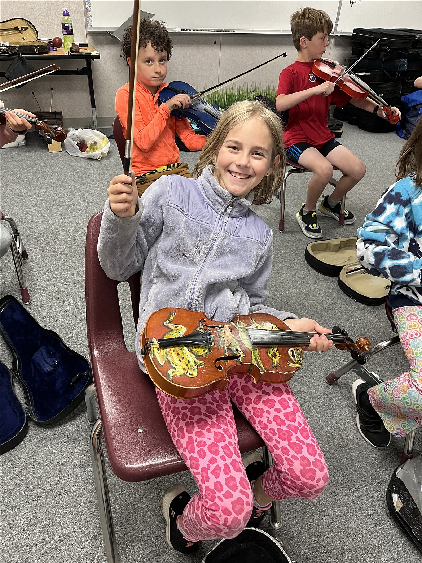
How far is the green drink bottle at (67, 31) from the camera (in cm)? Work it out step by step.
Edges: (65, 7), (69, 49)
True span ≈ 32.2 cm
Span in the image = √((69 − 65)² + (49 − 7)²) = 42 px
Focal length ≈ 450 px
Distance from the camera = focal length × true span ÷ span in the image = 450 × 32.2 ÷ 42 = 345.0 cm
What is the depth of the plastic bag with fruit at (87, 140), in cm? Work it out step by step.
Edges: (65, 140), (109, 147)
True span ≈ 34.8 cm
Span in the image = √((109 − 65)² + (147 − 140)²) = 45 px
Distance from the camera = focal length × true span ÷ span in the image = 450 × 34.8 ÷ 45 = 348.0 cm
